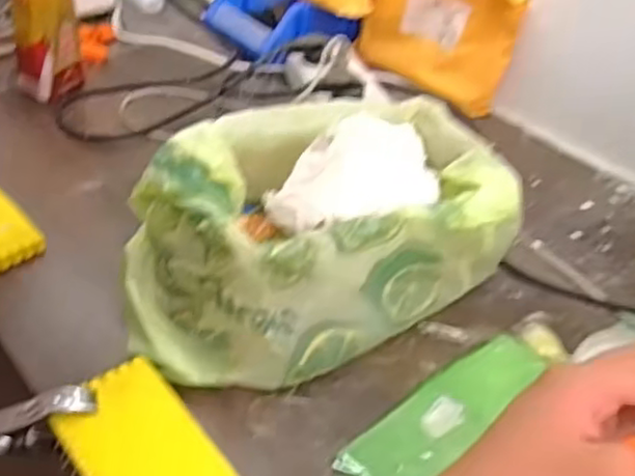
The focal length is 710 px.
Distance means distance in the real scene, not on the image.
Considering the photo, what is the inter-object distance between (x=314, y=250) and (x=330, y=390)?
0.365 ft

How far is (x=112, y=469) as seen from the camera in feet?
1.423

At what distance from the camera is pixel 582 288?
64.4cm

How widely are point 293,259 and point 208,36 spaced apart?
0.527m

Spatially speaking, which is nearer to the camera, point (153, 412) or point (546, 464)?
point (546, 464)

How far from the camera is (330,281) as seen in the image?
503 millimetres

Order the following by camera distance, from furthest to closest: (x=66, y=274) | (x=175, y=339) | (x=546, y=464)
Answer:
(x=66, y=274) > (x=175, y=339) > (x=546, y=464)

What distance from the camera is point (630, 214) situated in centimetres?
72.9

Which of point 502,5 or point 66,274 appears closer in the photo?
point 66,274

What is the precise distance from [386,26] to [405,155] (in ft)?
1.009

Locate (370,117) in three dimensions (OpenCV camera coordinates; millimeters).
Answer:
(39, -94, 573)

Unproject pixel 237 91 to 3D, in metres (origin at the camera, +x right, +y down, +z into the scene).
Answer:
(-0.087, -0.155, 0.749)

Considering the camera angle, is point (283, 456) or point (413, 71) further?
point (413, 71)

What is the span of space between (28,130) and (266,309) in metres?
0.401

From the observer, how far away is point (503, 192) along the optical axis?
1.841 ft

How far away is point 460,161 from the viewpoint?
60.2 centimetres

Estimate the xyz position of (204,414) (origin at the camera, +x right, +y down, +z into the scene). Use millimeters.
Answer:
(-79, 123, 487)

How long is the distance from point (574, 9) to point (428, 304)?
0.350m

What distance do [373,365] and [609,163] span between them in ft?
1.238

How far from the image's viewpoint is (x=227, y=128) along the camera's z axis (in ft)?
1.775

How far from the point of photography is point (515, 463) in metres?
0.355

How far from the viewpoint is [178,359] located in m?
0.498

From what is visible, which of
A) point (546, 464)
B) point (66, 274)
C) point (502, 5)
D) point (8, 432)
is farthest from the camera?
point (502, 5)
